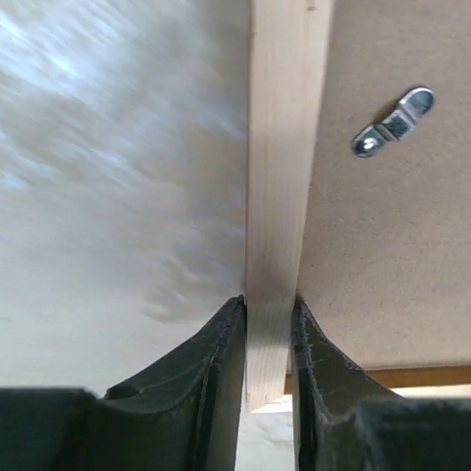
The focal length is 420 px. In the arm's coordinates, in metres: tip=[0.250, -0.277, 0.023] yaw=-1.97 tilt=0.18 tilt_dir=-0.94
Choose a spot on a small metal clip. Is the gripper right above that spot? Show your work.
Small metal clip: at (396, 125)
Going straight down, the gripper lands at: (269, 308)
Error right in the picture ≈ 0.033 m
Error up in the picture ≈ 0.067 m
Picture right, in the arm's axes = (cos(yaw), sin(yaw)) = (cos(-1.97), sin(-1.97)) = (-0.389, -0.921)
Picture up, in the arm's axes = (-sin(yaw), cos(yaw)) = (0.921, -0.389)
Move = error right * picture right + error up * picture up = 0.033 * (-0.389, -0.921) + 0.067 * (0.921, -0.389) = (0.049, -0.056) m
Target = tip + move = (0.250, -0.277) + (0.049, -0.056) = (0.299, -0.333) m
Distance to move = sqrt(0.049^2 + (-0.056)^2) = 0.074 m
Lined up (within 0.02 m)? 0.074 >= 0.02, so no
